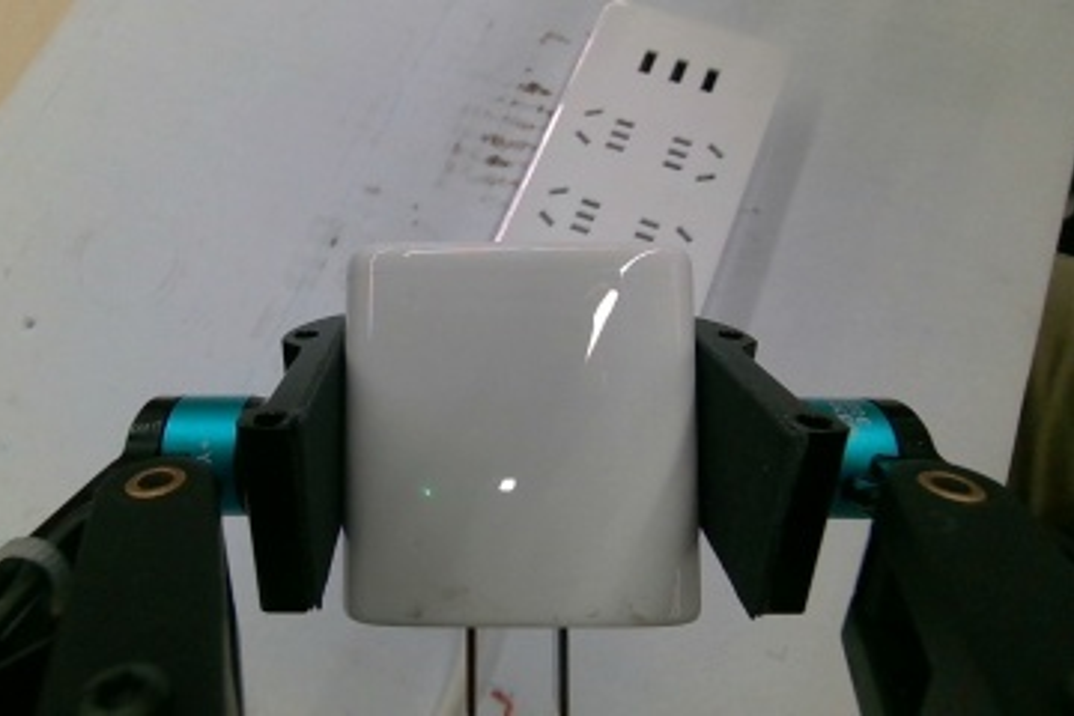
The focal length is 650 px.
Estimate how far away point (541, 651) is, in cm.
24.4
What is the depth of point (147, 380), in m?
0.290
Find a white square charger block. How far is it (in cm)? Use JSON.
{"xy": [514, 434], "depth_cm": 8.8}
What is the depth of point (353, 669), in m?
0.247
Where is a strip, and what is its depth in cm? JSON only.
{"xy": [657, 135], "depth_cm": 27.5}
